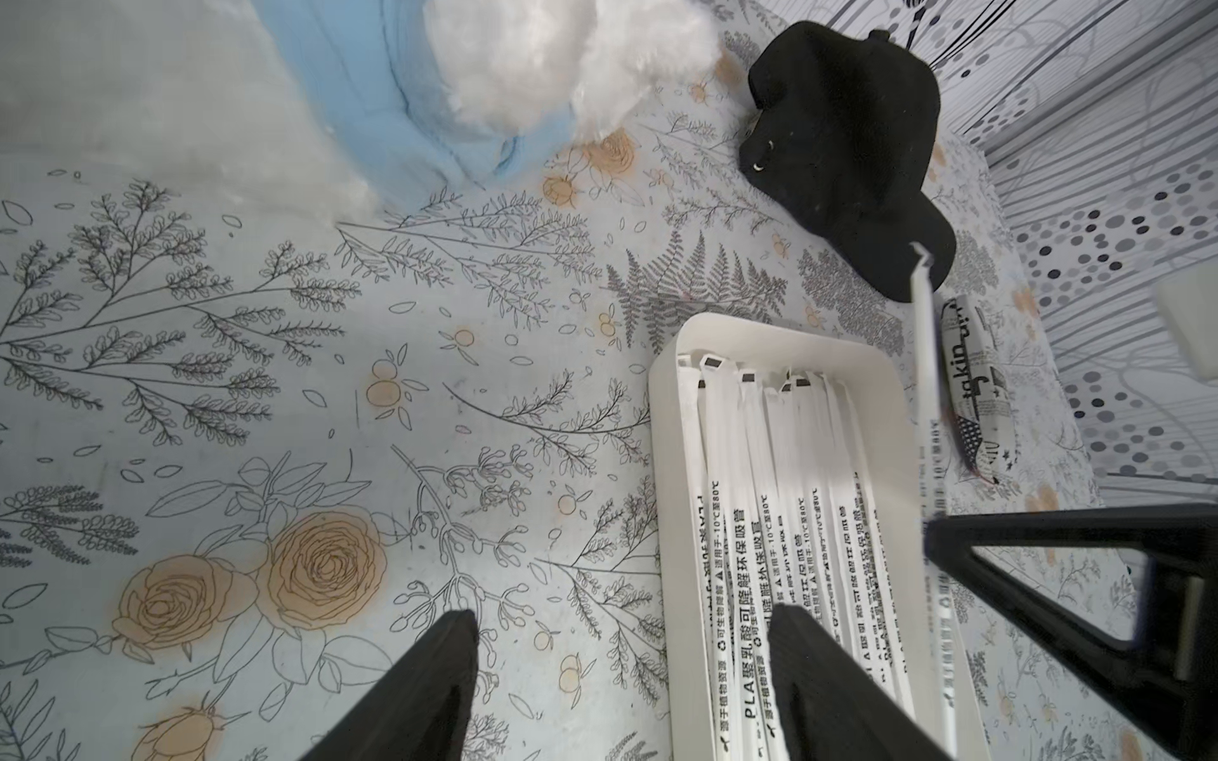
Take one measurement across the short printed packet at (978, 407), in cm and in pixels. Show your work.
Actual size ≈ 15.7 cm
Edges: (958, 295), (993, 484)
Size in the image = √((993 - 958)² + (484 - 295)²) = 192 px
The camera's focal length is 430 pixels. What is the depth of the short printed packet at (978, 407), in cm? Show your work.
Distance from the camera = focal length × actual size / size in the image = 430 × 15.7 / 192 = 35.2 cm
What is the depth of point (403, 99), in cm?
13.9
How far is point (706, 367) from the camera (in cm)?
25.1
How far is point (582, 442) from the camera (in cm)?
21.8
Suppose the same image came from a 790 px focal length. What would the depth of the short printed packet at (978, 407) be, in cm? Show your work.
Distance from the camera = focal length × actual size / size in the image = 790 × 15.7 / 192 = 64.6 cm
